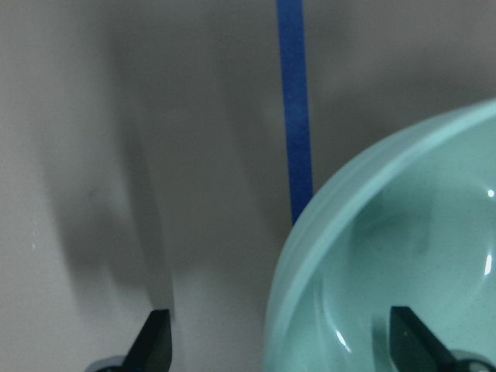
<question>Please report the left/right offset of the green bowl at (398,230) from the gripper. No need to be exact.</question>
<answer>Should be 2 inches right.</answer>
